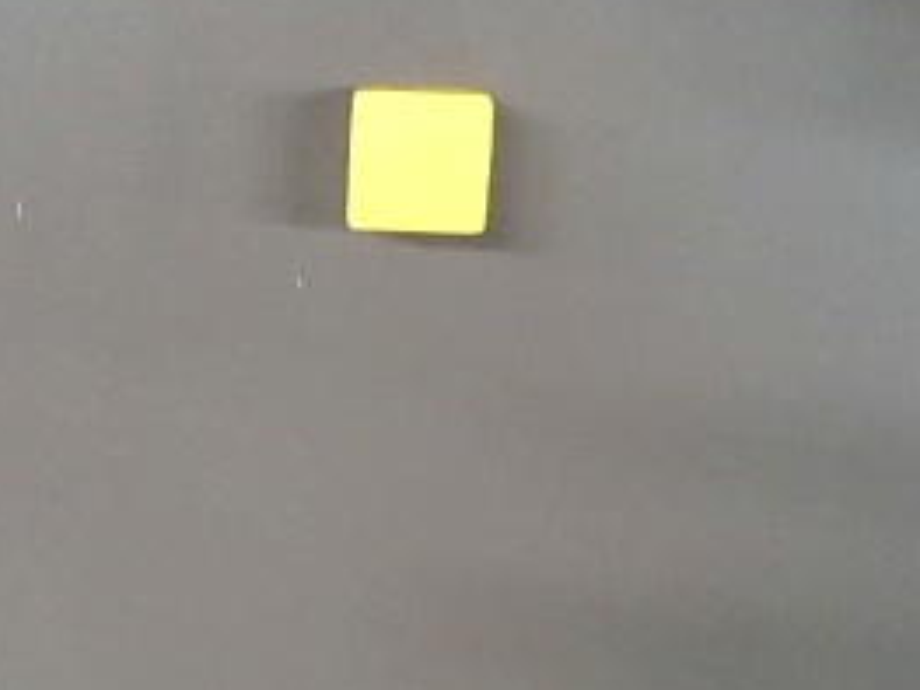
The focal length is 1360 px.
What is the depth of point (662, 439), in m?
0.548
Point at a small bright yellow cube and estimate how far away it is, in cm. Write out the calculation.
Location: (418, 176)
Edge pixels: (419, 89), (419, 232)
Size in pixels = 232 − 89 = 143 px
Real size ≈ 5.1 cm
Distance = focal length × real size / size in pixels = 1360 × 5.1 / 143 = 48.5 cm
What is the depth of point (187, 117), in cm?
53.0
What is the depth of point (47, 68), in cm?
52.9
